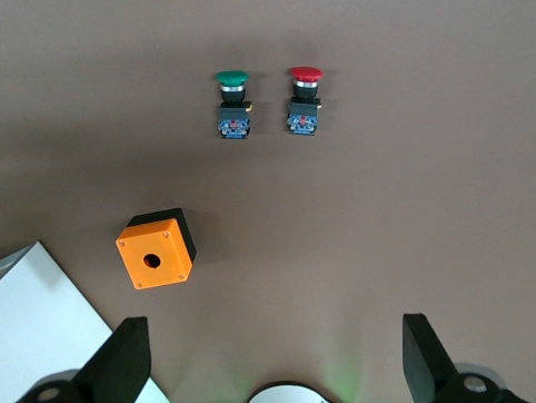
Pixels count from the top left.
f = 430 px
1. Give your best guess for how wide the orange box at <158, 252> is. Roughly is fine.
9 cm
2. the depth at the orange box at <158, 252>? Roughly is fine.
55 cm
